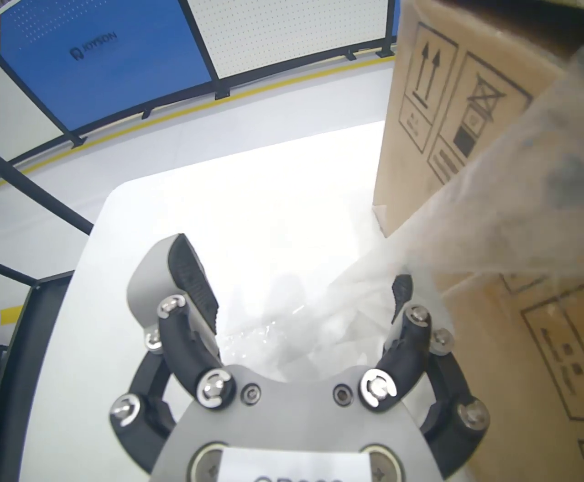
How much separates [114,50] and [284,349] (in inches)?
94.49

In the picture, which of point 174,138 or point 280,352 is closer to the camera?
point 280,352

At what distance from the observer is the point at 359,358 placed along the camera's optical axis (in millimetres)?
161

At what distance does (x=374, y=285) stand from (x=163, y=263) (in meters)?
0.160

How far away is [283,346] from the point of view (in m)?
0.176

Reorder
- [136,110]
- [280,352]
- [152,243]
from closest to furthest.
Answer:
[280,352], [152,243], [136,110]

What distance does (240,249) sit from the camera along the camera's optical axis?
23.1cm

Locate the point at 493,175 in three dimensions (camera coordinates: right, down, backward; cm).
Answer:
(6.4, -2.1, -6.7)

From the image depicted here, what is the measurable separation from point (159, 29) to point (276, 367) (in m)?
2.283

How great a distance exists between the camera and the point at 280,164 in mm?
288

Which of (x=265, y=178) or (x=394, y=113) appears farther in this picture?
(x=265, y=178)

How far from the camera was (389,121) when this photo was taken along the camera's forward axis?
0.142 m

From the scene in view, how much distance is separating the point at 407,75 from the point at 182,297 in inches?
5.91

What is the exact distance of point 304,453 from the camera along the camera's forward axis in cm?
4.6

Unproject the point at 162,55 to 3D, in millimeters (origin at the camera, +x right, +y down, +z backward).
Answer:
(-1051, -1432, -1573)

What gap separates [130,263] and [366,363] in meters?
0.268

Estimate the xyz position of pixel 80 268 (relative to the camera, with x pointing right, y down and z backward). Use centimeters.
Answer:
(-26.9, 3.4, -25.4)

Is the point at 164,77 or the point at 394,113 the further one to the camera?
the point at 164,77

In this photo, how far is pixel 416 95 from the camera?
10.5cm

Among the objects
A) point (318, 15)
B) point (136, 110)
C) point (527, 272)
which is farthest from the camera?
point (136, 110)

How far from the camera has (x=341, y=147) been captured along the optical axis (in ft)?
0.935

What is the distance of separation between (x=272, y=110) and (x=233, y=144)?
1.449 ft

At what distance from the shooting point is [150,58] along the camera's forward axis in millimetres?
1567
